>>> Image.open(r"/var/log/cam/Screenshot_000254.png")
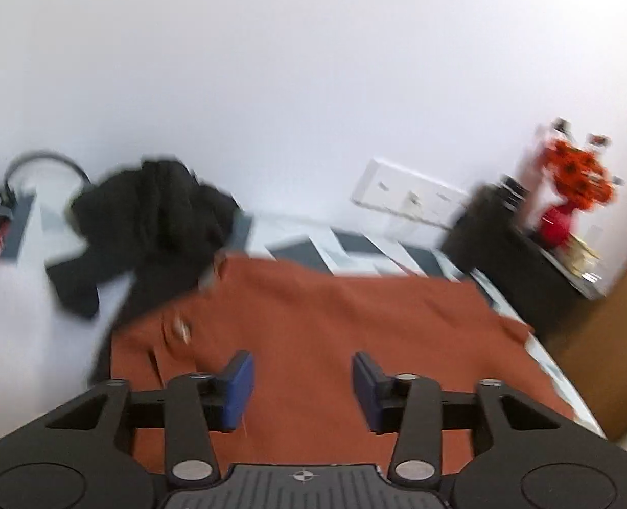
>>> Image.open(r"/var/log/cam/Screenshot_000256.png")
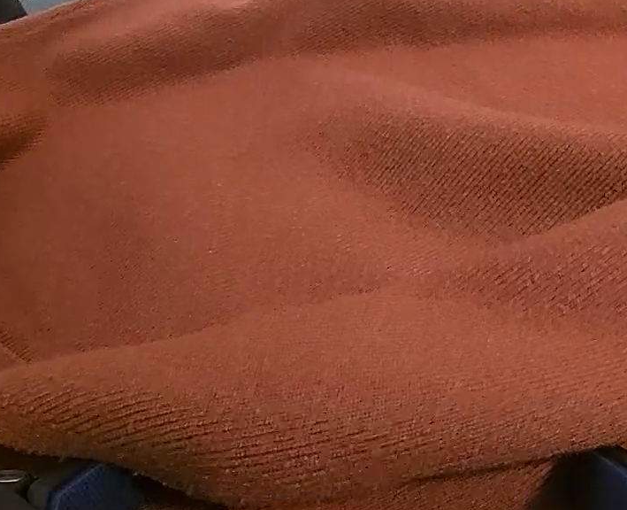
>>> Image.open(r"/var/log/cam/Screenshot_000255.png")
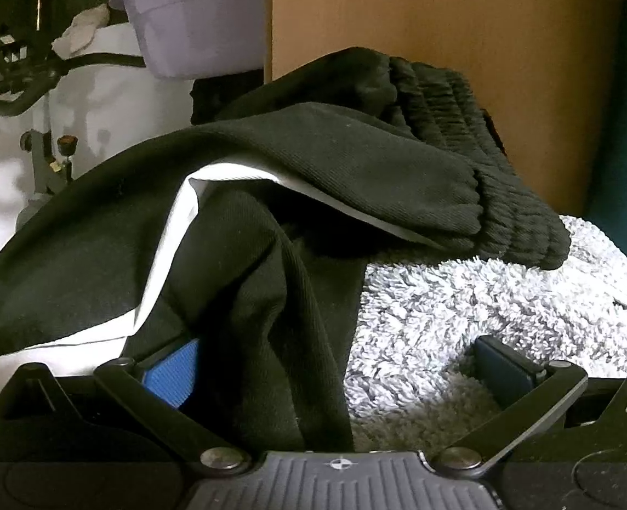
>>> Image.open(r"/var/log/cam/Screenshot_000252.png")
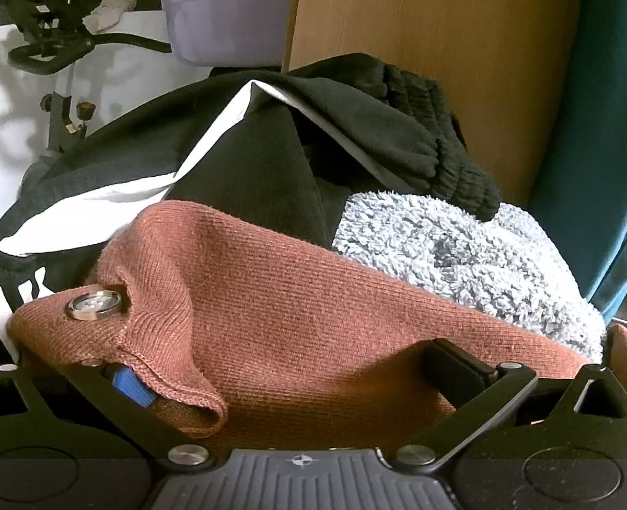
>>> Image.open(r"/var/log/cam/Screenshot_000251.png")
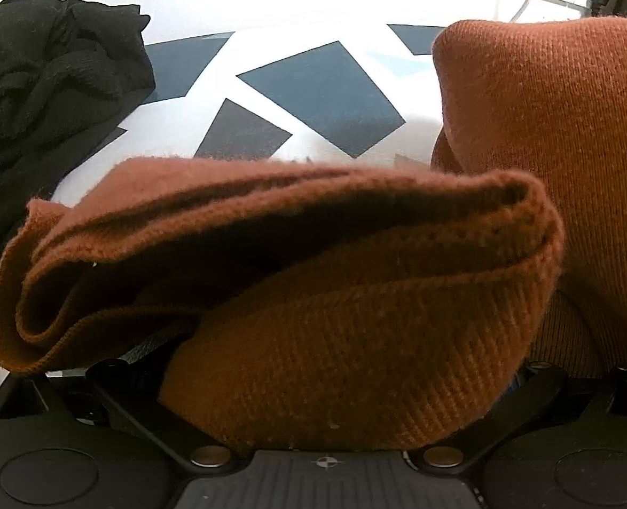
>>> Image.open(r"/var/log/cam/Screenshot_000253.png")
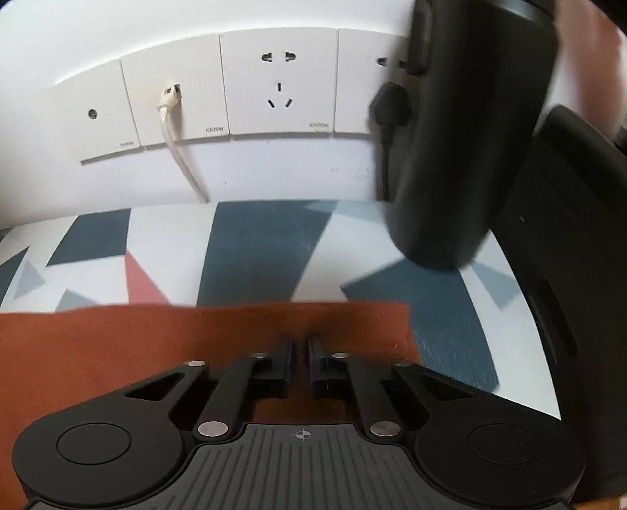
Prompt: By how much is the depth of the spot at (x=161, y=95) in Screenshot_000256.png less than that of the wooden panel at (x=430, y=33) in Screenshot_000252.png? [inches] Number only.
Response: 2.1

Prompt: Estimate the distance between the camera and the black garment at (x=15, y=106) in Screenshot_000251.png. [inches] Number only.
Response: 7.1

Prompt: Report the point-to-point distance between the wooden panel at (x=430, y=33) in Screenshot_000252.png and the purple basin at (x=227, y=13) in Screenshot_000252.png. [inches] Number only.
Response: 15.9

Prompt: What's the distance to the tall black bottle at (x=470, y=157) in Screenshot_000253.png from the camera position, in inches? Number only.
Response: 5.8

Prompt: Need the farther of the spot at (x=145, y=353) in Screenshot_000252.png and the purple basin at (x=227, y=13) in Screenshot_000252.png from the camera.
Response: purple basin at (x=227, y=13) in Screenshot_000252.png

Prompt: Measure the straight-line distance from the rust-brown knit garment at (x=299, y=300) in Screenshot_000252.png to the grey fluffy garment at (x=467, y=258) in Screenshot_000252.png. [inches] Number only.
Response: 3.9

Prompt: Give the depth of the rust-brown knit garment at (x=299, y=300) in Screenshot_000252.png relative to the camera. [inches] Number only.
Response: 4.8

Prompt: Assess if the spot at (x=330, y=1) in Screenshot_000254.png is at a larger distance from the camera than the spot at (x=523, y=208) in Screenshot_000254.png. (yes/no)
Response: no

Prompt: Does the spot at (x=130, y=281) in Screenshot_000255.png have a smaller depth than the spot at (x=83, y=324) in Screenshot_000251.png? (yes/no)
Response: no

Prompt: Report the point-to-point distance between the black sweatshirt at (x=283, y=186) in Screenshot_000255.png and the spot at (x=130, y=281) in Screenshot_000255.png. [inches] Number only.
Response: 2.4

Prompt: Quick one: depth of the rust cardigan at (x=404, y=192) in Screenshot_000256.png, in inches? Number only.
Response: 8.2

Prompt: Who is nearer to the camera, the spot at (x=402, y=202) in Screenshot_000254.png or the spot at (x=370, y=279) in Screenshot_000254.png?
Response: spot at (x=370, y=279) in Screenshot_000254.png

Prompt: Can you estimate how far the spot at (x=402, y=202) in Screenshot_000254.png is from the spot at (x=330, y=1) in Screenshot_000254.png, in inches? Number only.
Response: 17.5

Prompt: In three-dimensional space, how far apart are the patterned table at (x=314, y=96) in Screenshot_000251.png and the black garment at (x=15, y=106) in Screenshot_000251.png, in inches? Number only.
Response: 8.2

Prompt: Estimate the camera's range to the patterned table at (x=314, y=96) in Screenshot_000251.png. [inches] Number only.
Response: 10.8

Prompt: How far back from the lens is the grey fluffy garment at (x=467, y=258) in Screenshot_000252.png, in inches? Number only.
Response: 7.1

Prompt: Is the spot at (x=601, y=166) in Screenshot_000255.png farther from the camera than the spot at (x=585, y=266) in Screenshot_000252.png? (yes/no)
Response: no

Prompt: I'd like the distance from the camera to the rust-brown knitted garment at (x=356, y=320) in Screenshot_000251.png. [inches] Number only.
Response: 2.2

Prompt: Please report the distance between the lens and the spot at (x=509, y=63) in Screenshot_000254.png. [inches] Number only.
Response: 26.2

